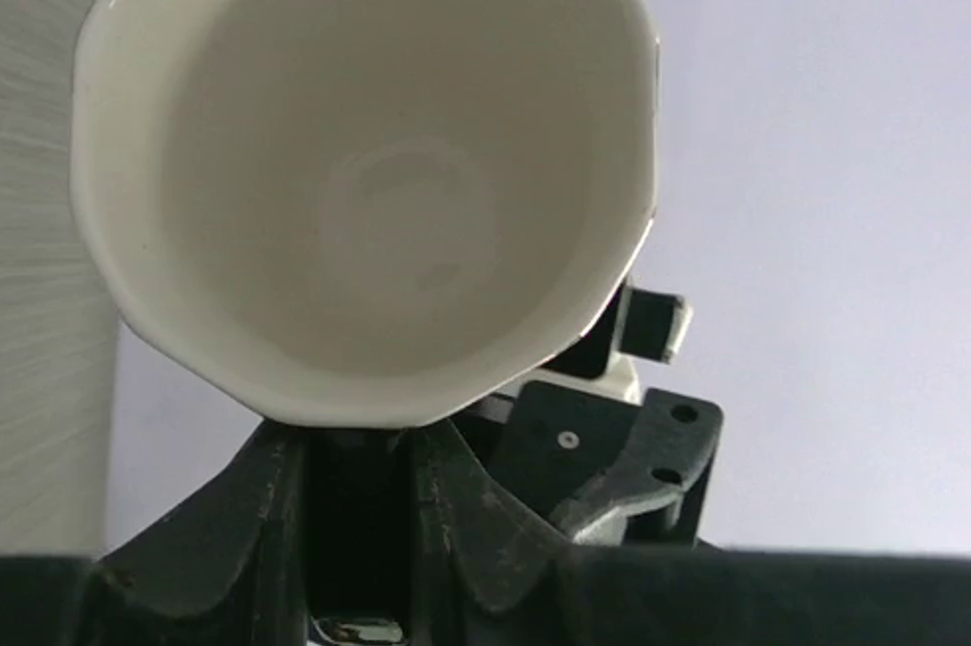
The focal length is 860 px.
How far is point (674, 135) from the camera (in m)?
0.775
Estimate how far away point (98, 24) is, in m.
0.114
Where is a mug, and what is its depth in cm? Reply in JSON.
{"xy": [365, 107], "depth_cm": 14.3}
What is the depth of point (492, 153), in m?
0.139
